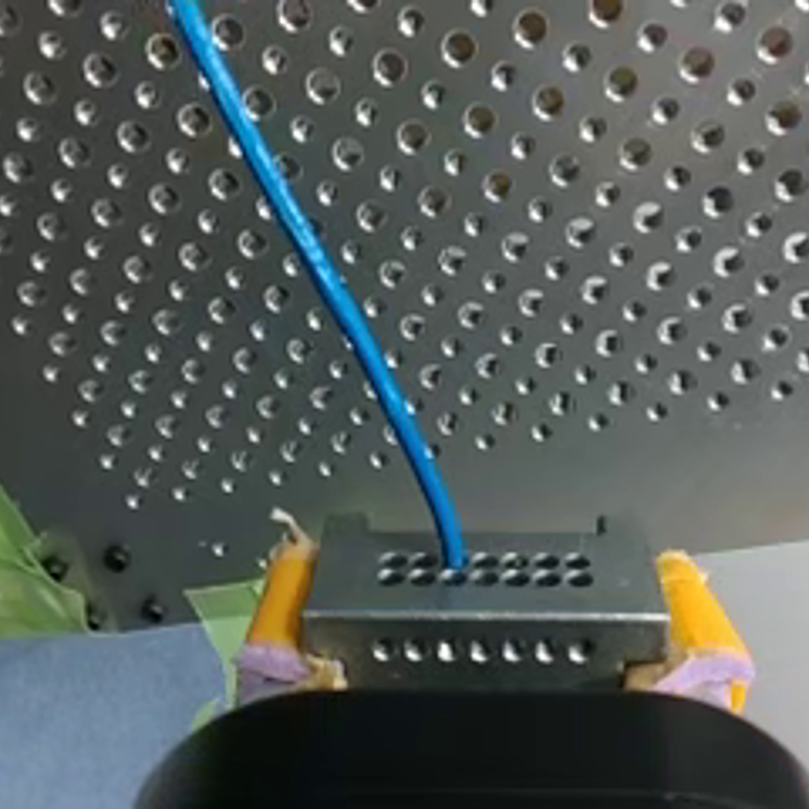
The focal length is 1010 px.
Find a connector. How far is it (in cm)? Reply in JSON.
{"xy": [480, 638], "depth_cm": 11.3}
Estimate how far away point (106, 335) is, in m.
0.34
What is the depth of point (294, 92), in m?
0.29
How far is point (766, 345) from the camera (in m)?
0.32
